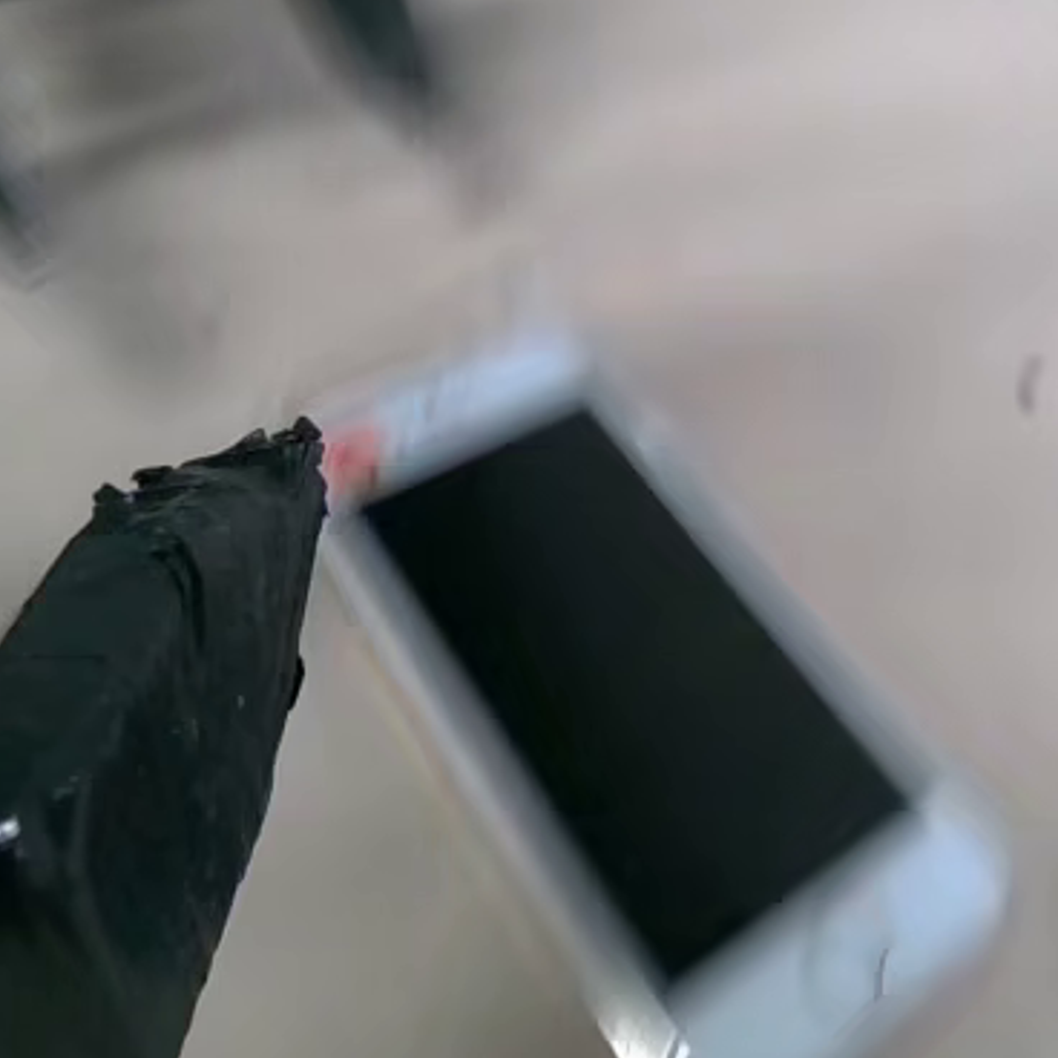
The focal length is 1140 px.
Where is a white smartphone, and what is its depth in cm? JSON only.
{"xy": [760, 872], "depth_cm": 16.2}
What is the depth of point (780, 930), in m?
0.158
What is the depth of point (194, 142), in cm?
23.4
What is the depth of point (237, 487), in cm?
8.7
